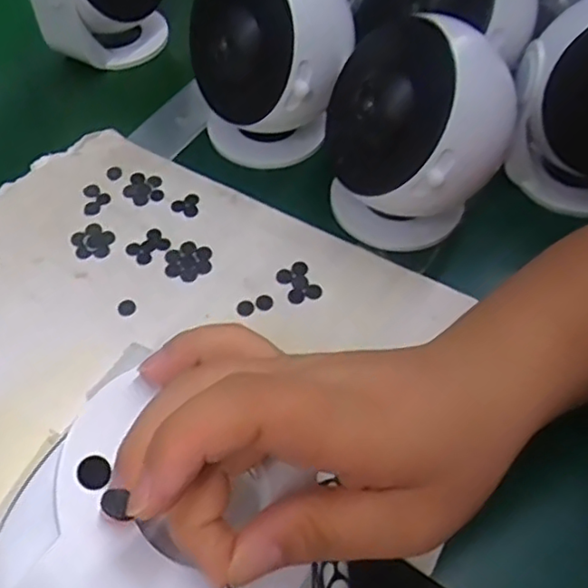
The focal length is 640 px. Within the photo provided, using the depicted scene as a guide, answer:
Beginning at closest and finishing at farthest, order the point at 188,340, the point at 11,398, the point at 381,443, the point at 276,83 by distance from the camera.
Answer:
the point at 381,443
the point at 188,340
the point at 11,398
the point at 276,83

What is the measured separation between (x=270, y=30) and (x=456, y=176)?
0.455 feet

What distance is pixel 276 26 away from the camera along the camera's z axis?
0.368 metres

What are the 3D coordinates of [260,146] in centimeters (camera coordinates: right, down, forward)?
(-2.4, -10.4, 45.2)

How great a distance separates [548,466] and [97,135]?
0.363m

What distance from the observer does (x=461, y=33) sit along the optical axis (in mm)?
330

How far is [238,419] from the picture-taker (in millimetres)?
153

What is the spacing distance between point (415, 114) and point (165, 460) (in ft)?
0.801

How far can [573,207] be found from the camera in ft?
1.380

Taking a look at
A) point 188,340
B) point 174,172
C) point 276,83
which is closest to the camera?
point 188,340

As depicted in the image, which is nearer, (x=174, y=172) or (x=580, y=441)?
(x=580, y=441)

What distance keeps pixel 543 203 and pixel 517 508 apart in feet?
0.650

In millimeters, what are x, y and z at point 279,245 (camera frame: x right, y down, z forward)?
(-9, -30, 398)

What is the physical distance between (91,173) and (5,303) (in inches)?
4.31

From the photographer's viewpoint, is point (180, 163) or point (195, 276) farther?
point (180, 163)

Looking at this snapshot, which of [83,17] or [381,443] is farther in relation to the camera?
[83,17]

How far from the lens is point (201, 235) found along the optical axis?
0.405 metres

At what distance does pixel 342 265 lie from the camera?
0.387 metres

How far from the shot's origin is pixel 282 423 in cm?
15.6

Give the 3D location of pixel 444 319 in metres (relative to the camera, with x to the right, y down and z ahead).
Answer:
(0.086, 0.015, 0.368)

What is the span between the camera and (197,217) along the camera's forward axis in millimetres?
414

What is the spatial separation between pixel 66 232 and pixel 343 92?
192 millimetres

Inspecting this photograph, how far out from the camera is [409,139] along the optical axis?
1.097 ft
